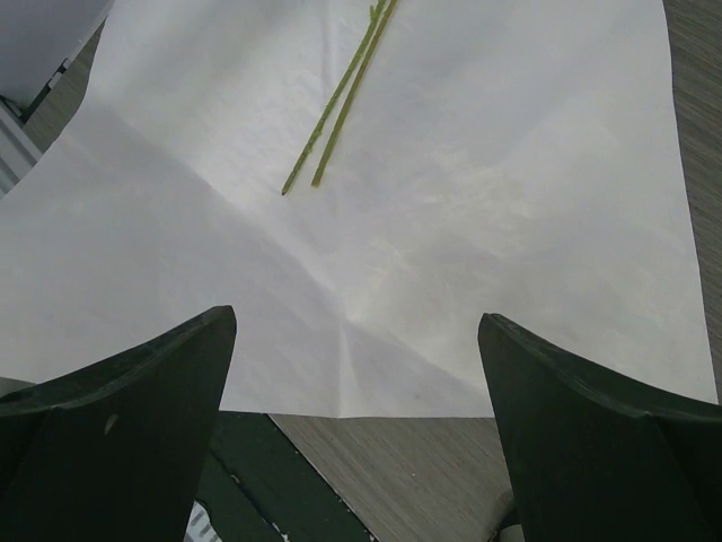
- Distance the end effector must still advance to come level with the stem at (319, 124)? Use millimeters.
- ~270 mm
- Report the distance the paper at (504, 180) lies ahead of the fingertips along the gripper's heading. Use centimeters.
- ~19.7 cm
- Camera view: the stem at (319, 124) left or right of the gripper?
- left
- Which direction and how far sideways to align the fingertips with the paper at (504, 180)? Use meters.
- right by 0.114 m
